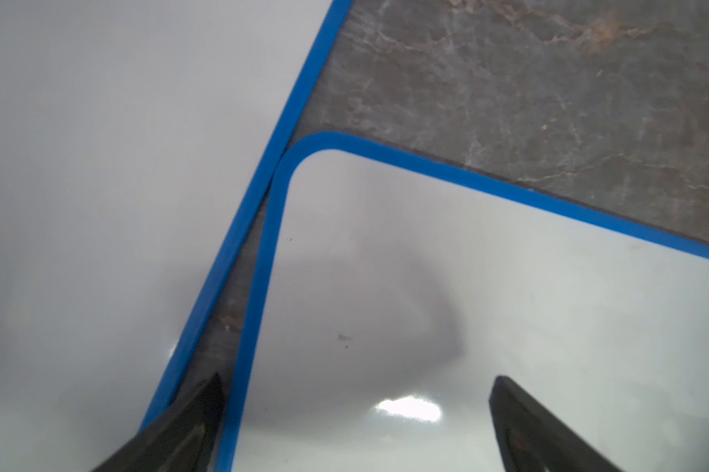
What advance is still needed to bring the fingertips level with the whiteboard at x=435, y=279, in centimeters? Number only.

2.9

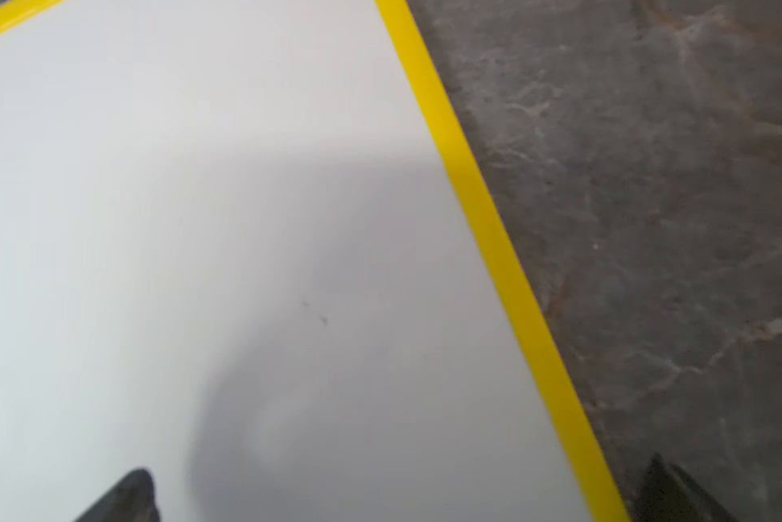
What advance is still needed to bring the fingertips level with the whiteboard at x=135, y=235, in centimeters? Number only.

4.0

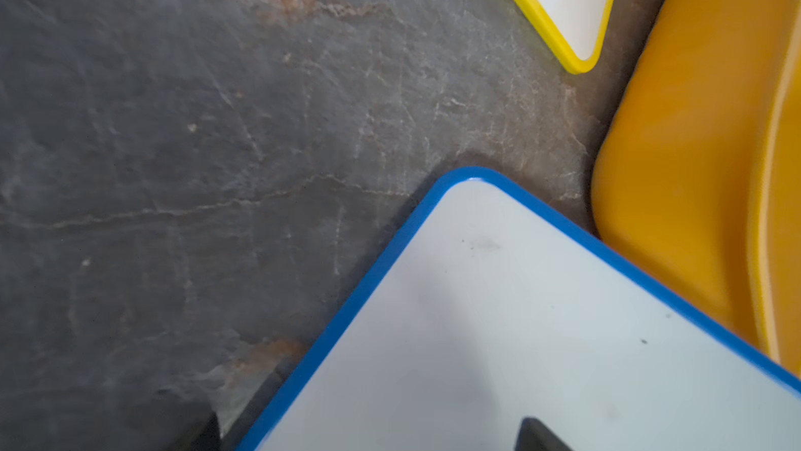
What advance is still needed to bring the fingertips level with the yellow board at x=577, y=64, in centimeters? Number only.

13.4

